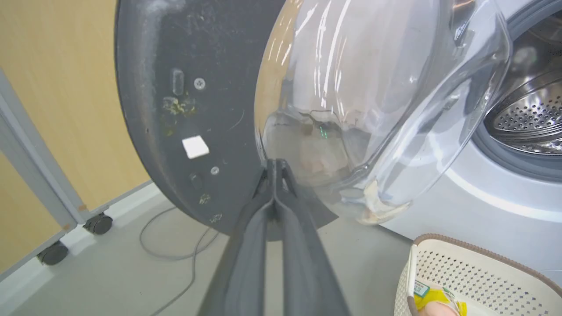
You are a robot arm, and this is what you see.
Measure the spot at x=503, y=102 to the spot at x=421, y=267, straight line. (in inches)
I get 15.9in.

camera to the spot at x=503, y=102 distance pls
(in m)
I'd estimate 0.385m.

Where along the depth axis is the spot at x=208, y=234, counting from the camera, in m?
Estimated at 0.665m.

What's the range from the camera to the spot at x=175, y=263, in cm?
Roughly 58.5cm.

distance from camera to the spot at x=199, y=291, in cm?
Approximately 52.5cm.

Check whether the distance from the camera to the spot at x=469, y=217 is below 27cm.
No

